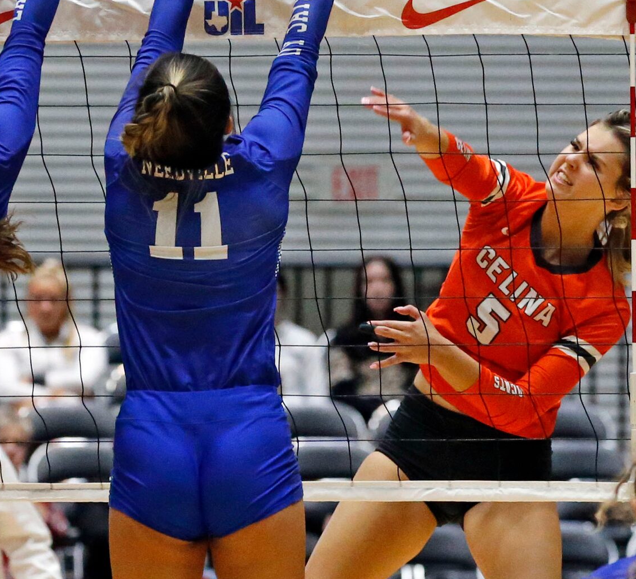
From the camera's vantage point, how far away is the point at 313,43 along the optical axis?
749cm

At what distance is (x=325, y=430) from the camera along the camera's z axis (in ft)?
47.7

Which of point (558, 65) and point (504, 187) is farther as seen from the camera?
point (558, 65)

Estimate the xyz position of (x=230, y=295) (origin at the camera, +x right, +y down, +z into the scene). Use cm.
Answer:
(-21, 1, 704)

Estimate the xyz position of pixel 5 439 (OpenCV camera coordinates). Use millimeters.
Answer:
(-1378, 659, 13070)

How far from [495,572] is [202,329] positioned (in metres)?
1.69

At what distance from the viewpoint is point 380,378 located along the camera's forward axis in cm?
1241

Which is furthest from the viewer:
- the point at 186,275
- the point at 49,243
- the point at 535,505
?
the point at 49,243

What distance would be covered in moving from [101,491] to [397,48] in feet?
39.6

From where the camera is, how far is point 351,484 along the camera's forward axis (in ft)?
27.2

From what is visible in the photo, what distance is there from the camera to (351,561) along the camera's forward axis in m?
8.39

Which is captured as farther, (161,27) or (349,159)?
(349,159)

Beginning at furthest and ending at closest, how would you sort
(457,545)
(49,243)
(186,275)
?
(49,243) → (457,545) → (186,275)

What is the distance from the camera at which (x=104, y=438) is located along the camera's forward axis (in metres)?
14.1

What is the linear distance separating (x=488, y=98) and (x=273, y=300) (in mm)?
13145

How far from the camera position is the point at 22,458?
13.4 metres

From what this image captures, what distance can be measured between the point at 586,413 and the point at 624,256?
5144 millimetres

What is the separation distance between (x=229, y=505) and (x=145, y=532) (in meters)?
0.23

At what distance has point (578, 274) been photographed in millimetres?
8544

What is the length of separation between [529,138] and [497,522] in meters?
12.2

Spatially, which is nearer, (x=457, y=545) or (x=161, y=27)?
(x=161, y=27)

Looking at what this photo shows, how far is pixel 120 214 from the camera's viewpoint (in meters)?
7.07

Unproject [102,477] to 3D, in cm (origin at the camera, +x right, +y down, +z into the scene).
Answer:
(-80, 70, 1099)
